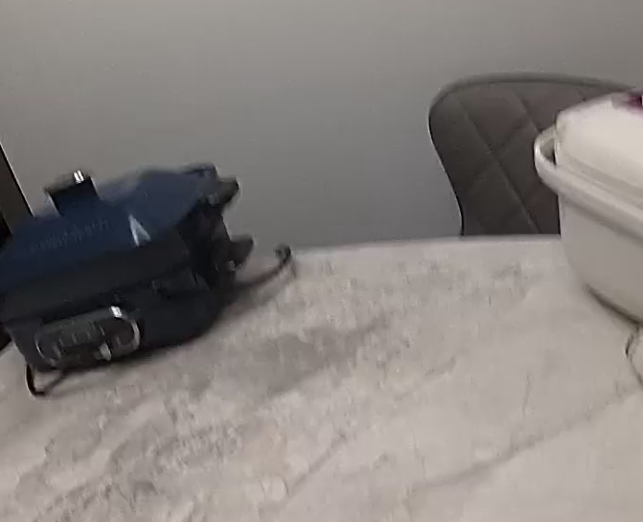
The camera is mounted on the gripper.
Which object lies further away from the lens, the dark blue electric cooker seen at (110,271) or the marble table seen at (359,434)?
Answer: The dark blue electric cooker
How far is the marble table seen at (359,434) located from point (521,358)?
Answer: 16.6 centimeters
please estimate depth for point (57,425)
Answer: 61.6 centimeters
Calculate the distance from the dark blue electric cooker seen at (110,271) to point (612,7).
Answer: 84.3 centimeters
